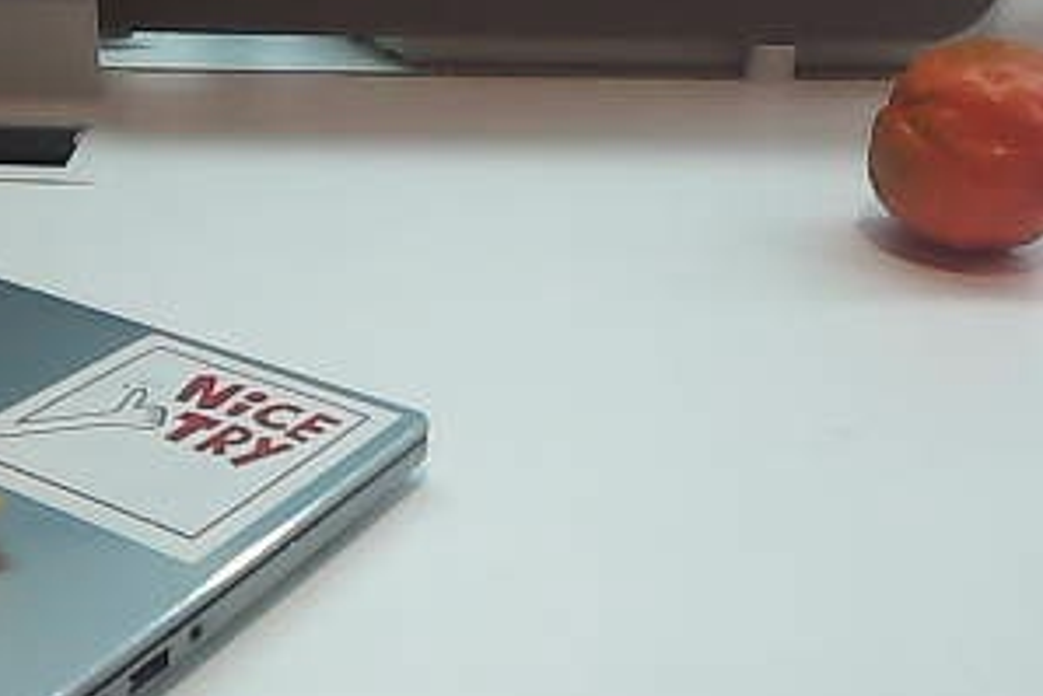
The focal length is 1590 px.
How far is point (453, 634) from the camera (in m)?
0.381
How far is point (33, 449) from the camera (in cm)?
41.5
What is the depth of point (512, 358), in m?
0.512
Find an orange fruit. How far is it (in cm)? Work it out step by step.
Pixel: (985, 134)
Opposite edges: (983, 40), (983, 250)
Size in pixels = 250 - 40 = 210 px
Actual size ≈ 7.4 cm
Depth = focal length × actual size / size in pixels = 1590 × 7.4 / 210 = 56.0 cm
